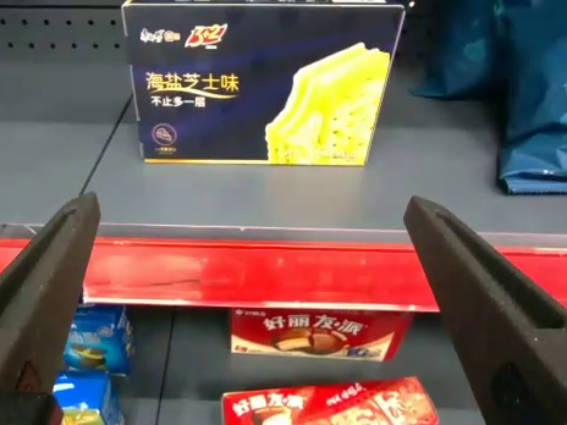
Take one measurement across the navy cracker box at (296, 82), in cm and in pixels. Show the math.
Real size ≈ 17.6 cm
Edges: (132, 82), (385, 82)
Size in pixels = 385 - 132 = 253 px
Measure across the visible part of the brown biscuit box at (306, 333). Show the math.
Real size ≈ 26.1 cm
Edges: (231, 332), (403, 336)
Size in pixels = √((403 - 231)² + (336 - 332)²) = 172 px
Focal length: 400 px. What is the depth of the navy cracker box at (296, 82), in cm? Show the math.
Distance from the camera = focal length × real size / size in pixels = 400 × 17.6 / 253 = 27.8 cm
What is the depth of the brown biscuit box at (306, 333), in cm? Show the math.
Distance from the camera = focal length × real size / size in pixels = 400 × 26.1 / 172 = 60.7 cm
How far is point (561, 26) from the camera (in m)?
0.278
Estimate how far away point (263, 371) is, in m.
0.627
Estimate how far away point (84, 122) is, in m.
0.361
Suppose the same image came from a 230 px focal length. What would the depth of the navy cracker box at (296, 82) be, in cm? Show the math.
Distance from the camera = focal length × real size / size in pixels = 230 × 17.6 / 253 = 16.0 cm
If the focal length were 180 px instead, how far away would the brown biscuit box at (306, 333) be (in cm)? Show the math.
Distance from the camera = focal length × real size / size in pixels = 180 × 26.1 / 172 = 27.3 cm
